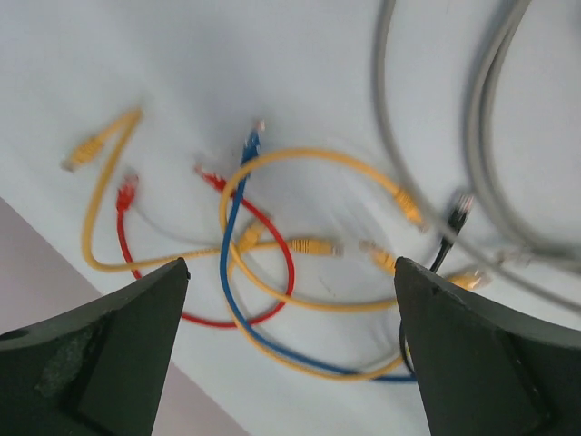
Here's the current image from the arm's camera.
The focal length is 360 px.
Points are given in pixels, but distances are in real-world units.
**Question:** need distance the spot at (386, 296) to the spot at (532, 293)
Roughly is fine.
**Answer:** Around 12 cm.

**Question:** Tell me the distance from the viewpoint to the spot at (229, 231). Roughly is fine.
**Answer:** Approximately 31 cm.

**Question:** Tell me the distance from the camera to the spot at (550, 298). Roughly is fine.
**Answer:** Approximately 28 cm.

